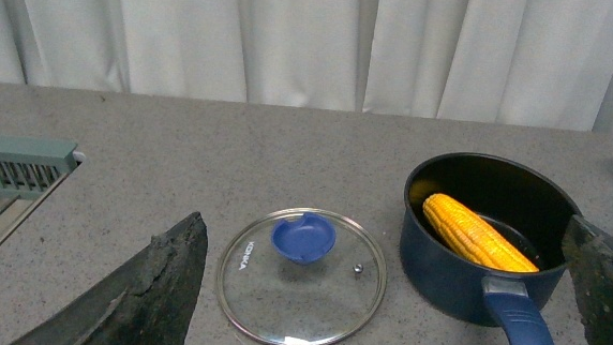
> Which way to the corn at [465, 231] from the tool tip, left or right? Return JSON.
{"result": "right"}
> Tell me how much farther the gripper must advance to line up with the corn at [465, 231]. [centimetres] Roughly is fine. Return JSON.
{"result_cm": 24}
